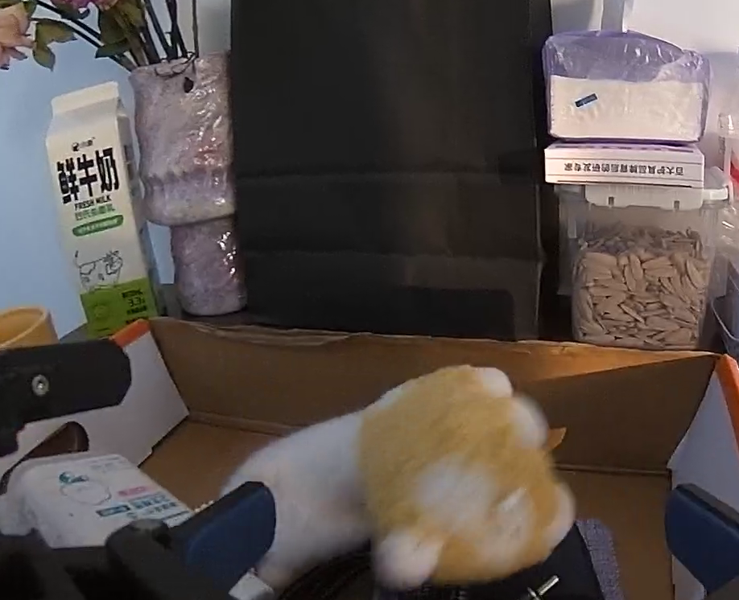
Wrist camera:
The range from the camera to pixel column 402, row 356 is 295 mm.
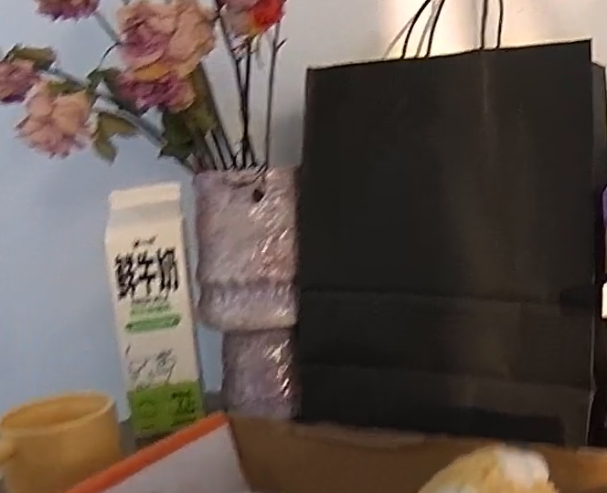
The range from the camera to pixel column 339, row 58 is 692 mm.
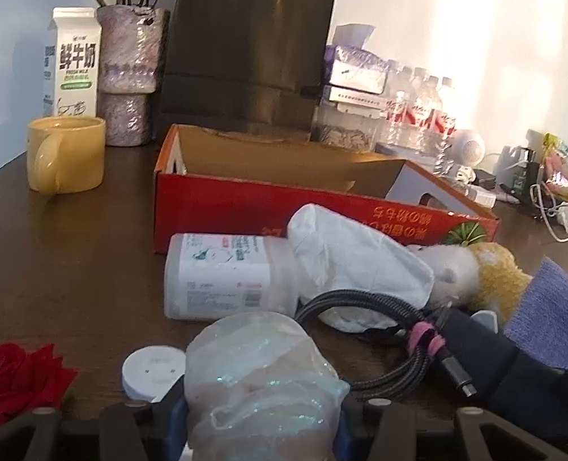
The range from the camera to pixel column 216, row 231 is 338 mm.
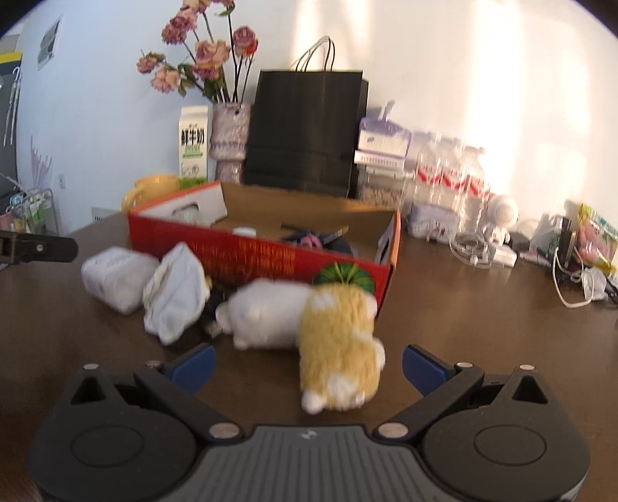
The range from the camera to pixel column 186, row 363 is 97 mm.
